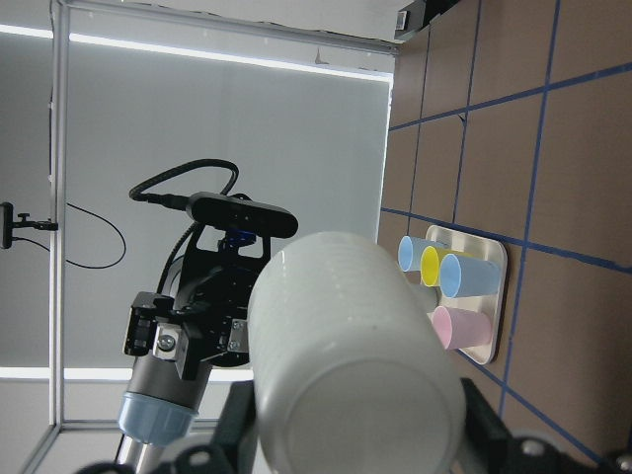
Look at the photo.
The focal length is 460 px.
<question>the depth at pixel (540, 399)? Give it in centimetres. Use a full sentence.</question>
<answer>Pixel (540, 399) is at a depth of 66.7 centimetres.</answer>
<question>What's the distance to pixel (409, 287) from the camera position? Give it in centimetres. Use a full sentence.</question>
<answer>From the viewpoint of this photo, pixel (409, 287) is 17.1 centimetres away.</answer>
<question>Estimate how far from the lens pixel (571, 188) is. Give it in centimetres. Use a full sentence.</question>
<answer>By my estimate, pixel (571, 188) is 62.8 centimetres from the camera.</answer>
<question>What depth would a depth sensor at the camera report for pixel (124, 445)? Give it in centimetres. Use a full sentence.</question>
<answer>The estimated depth of pixel (124, 445) from the camera is 42.7 centimetres.</answer>
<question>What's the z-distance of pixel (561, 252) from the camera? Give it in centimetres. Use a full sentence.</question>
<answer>The camera is separated from pixel (561, 252) by 64.2 centimetres.</answer>
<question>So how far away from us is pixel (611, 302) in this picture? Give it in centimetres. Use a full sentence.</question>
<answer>Pixel (611, 302) has a depth from the camera of 55.3 centimetres.</answer>
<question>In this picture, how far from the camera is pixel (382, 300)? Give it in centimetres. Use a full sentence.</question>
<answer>From the viewpoint of this photo, pixel (382, 300) is 14.4 centimetres away.</answer>
